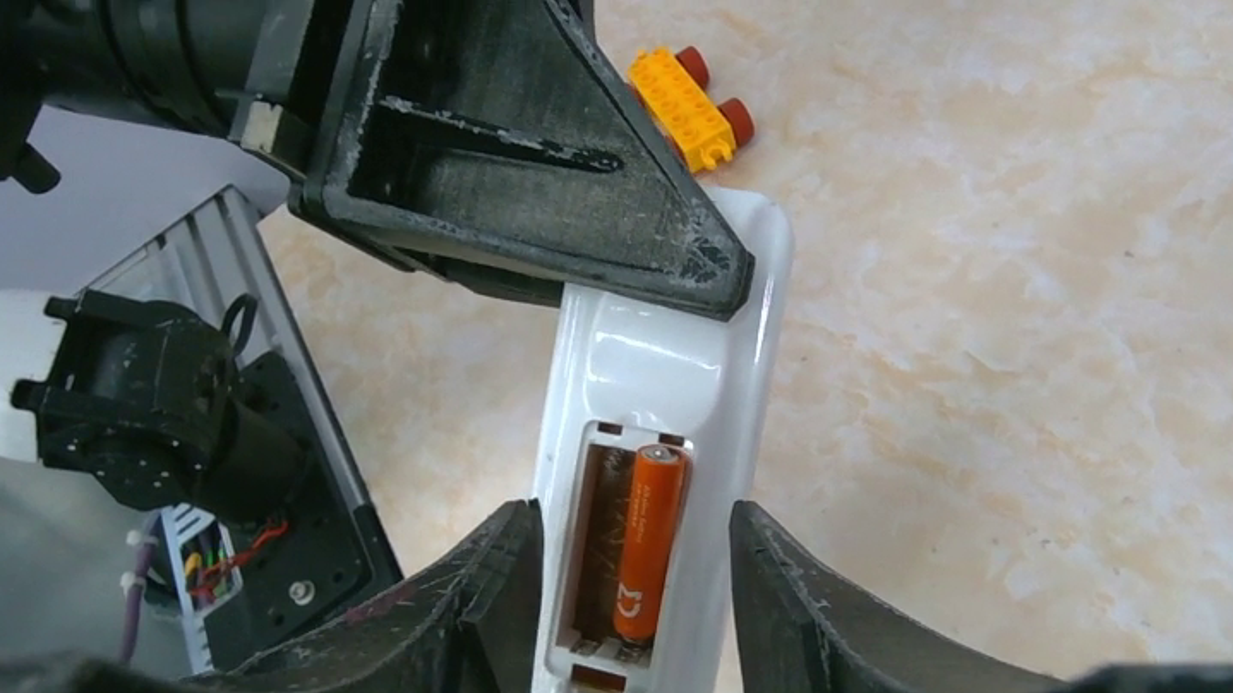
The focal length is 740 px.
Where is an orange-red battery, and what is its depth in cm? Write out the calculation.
Position in the image: (649, 539)
Edges: (628, 643), (665, 445)
Apparent span = sqrt((665 - 628)**2 + (643 - 445)**2) = 201 px
Actual span ~ 4.3 cm
Distance from the camera = focal length * actual span / apparent span = 740 * 4.3 / 201 = 15.8 cm
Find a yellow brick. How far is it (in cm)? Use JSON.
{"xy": [690, 102], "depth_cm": 45.6}
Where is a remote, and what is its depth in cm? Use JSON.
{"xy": [738, 378], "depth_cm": 15.6}
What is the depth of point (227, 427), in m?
0.39
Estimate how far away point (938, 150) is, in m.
0.42
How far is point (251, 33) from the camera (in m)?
0.16
